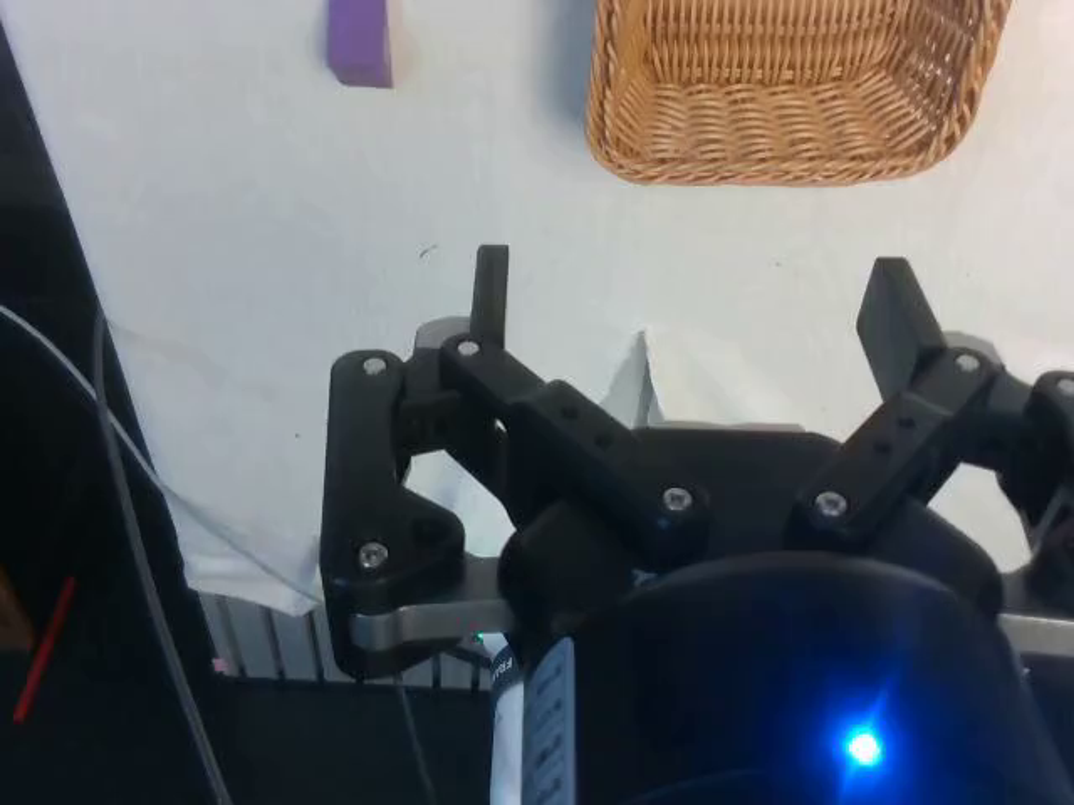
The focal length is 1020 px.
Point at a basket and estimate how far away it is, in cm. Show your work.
Location: (710, 91)
Edge pixels: (591, 92), (980, 92)
Size in the image = 980 − 591 = 389 px
Physical size ≈ 19.0 cm
Distance from the camera = focal length × physical size ÷ size in the image = 1020 × 19.0 ÷ 389 = 49.8 cm
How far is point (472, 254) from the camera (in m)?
0.655
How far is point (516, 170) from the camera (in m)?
0.609
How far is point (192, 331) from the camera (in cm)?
71.2
